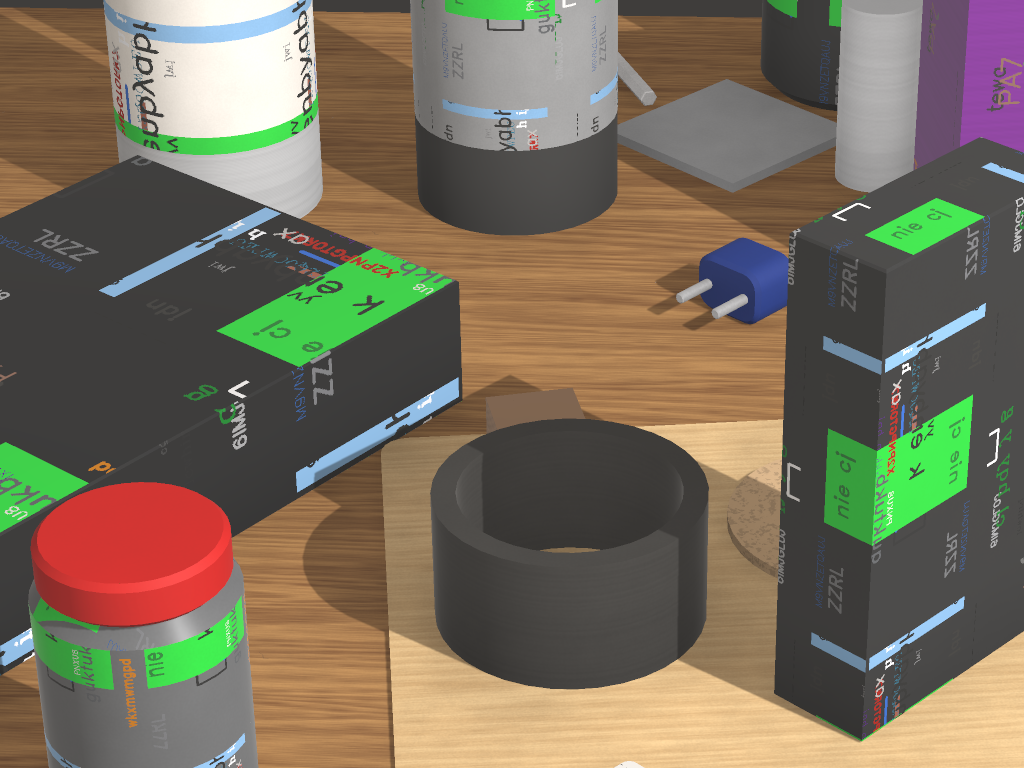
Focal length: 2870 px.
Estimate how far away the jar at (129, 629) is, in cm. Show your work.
True size: about 6.2 cm
Edges: (33, 637), (246, 621)
Size in the image = sqrt((246 - 33)^2 + (637 - 621)^2) = 214 px
Distance = focal length * true size / size in the image = 2870 * 6.2 / 214 = 83.1 cm
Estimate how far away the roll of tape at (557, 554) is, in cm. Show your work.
True size: about 9.1 cm
Edges: (433, 554), (707, 554)
Size in the image = 707 - 433 = 274 px
Distance = focal length * true size / size in the image = 2870 * 9.1 / 274 = 95.3 cm
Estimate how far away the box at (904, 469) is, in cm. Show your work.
True size: about 17.7 cm
Edges: (896, 717), (915, 169)
Size in the image = sqrt((915 - 896)^2 + (717 - 169)^2) = 548 px
Distance = focal length * true size / size in the image = 2870 * 17.7 / 548 = 92.7 cm
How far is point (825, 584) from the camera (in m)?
0.898
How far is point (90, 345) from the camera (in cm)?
104.2
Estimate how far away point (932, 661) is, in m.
0.927
